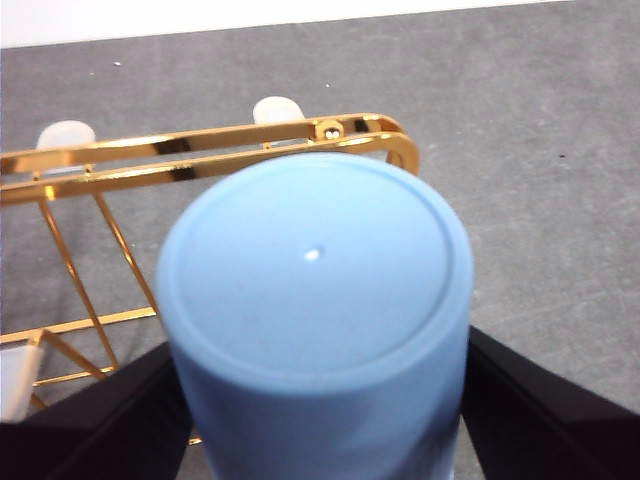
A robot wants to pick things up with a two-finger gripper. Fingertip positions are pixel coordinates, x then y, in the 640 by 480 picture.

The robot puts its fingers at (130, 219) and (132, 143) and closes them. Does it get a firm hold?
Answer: No

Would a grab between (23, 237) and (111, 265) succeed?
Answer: Yes

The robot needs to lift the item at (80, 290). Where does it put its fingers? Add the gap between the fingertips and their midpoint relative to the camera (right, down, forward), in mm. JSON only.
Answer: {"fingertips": [[27, 248], [94, 268]], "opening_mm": 32, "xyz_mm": [-111, 8, 189]}

